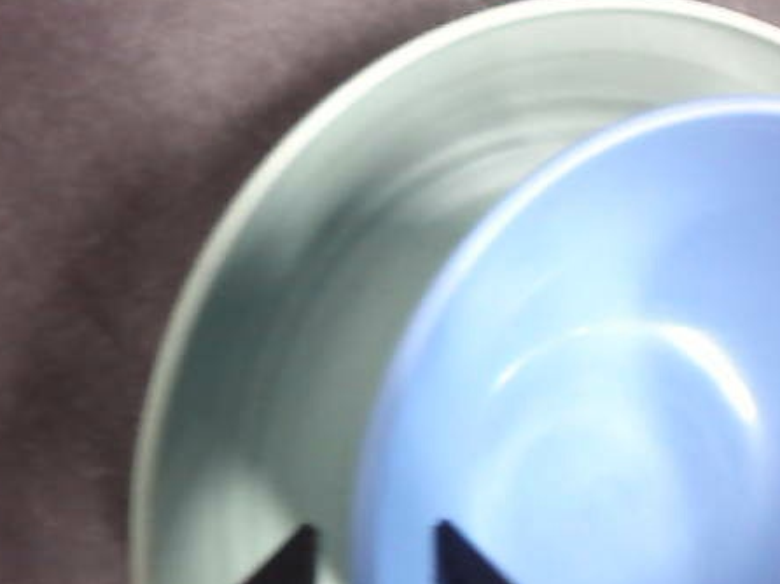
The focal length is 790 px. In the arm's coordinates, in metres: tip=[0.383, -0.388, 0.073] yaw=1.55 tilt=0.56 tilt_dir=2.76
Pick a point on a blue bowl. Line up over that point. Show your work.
Blue bowl: at (654, 385)
Spot straight below the gripper: (384, 546)
Error right in the image: about 0.061 m
Error up in the image: about 0.029 m
Image right, in the arm's axes = (cos(yaw), sin(yaw)) = (cos(1.55), sin(1.55)) = (0.021, 1.000)
Image up, in the arm's axes = (-sin(yaw), cos(yaw)) = (-1.000, 0.021)
Move = error right * image right + error up * image up = 0.061 * (0.021, 1.000) + 0.029 * (-1.000, 0.021) = (-0.028, 0.062) m
New position = tip + move = (0.383, -0.388) + (-0.028, 0.062) = (0.355, -0.326) m
Distance to move = sqrt((-0.028)^2 + 0.062^2) = 0.068 m
Lined up to begin with (within 0.02 m)? 0.068 >= 0.02, so no
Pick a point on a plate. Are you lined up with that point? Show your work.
Plate: at (317, 266)
Spot straight below the gripper: (384, 546)
Error right in the image: about -0.006 m
Error up in the image: about 0.052 m
Image right, in the arm's axes = (cos(yaw), sin(yaw)) = (cos(1.55), sin(1.55)) = (0.021, 1.000)
Image up, in the arm's axes = (-sin(yaw), cos(yaw)) = (-1.000, 0.021)
Move = error right * image right + error up * image up = -0.006 * (0.021, 1.000) + 0.052 * (-1.000, 0.021) = (-0.052, -0.005) m
New position = tip + move = (0.383, -0.388) + (-0.052, -0.005) = (0.331, -0.393) m
Distance to move = sqrt((-0.052)^2 + (-0.005)^2) = 0.052 m
Lined up (within 0.02 m)? 0.052 >= 0.02, so no
